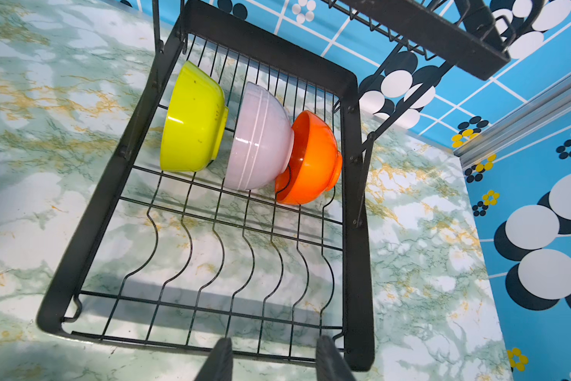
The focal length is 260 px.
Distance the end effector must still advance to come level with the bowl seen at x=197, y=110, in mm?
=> 198 millimeters more.
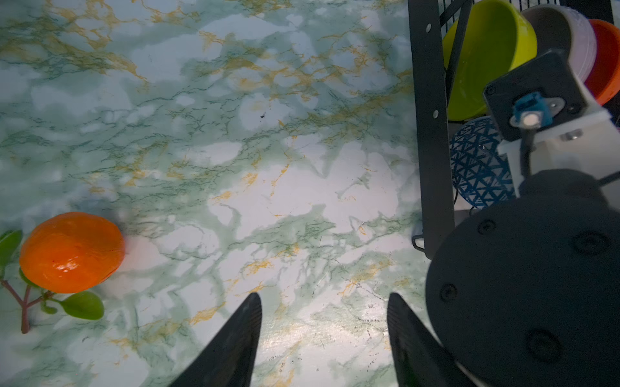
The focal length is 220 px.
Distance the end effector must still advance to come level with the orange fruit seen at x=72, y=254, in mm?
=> 66 millimeters more.
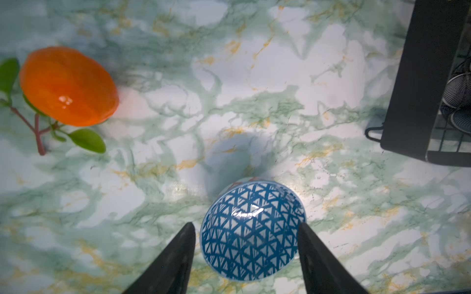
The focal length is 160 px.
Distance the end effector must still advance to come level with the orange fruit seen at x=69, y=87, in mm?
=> 68 millimeters more.
